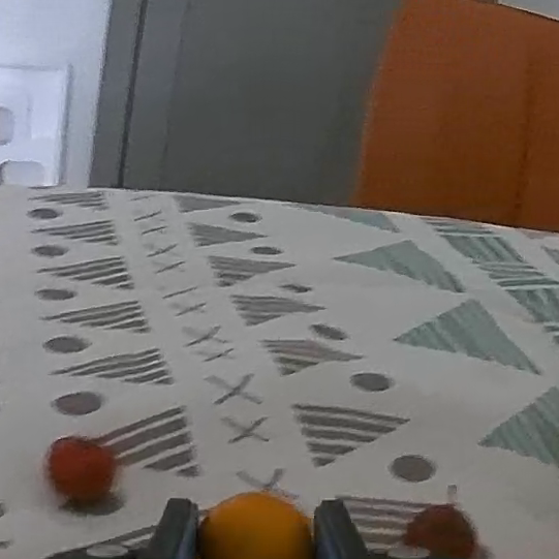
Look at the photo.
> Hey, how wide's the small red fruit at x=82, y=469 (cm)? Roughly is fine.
2 centimetres
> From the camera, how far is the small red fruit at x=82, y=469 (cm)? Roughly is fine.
24 centimetres
